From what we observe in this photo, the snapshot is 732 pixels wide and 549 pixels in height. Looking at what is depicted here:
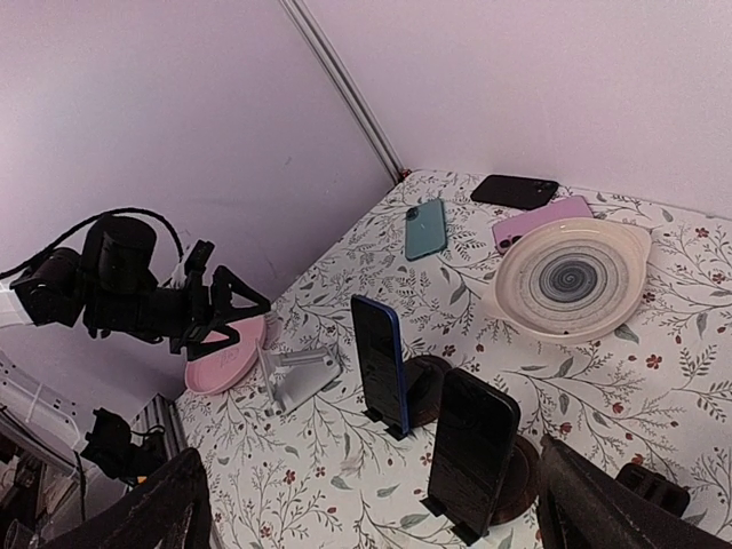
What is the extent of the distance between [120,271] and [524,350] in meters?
0.425

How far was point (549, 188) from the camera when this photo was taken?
0.551 metres

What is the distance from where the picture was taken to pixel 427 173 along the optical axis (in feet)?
2.640

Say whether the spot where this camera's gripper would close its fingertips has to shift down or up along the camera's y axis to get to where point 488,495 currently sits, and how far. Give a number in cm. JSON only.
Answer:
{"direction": "down", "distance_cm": 11.6}

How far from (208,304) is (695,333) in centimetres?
51.4

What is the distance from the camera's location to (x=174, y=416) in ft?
2.136

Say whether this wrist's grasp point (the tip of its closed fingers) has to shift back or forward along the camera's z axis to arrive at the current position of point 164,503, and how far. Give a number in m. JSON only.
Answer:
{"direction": "back", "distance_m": 0.024}

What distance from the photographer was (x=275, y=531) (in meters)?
0.375

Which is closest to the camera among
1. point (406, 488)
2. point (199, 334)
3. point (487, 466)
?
point (487, 466)

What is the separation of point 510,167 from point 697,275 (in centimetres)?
36.6

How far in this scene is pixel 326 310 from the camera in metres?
0.637

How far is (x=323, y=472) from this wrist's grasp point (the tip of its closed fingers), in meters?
0.368

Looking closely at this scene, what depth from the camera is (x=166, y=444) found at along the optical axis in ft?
1.906

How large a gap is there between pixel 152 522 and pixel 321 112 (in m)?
0.804

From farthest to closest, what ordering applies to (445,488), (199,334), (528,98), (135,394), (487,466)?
(135,394)
(528,98)
(199,334)
(445,488)
(487,466)

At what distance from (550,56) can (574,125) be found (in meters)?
0.102

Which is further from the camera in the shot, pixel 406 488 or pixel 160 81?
pixel 160 81

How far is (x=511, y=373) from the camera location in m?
0.385

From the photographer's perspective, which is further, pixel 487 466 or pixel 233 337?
pixel 233 337

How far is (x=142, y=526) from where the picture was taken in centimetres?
6.0

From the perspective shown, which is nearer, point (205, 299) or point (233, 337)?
point (205, 299)

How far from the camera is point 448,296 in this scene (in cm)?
51.7

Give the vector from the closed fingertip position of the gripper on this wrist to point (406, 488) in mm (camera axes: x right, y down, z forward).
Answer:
(37, 165, 255)

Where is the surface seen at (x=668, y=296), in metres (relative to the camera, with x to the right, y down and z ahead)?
(0.324, 0.026, 0.333)

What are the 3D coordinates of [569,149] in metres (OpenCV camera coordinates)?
(0.289, -0.177, 0.491)

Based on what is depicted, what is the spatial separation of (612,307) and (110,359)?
0.850 metres

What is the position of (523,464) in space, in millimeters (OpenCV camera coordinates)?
(139, 172, 301)
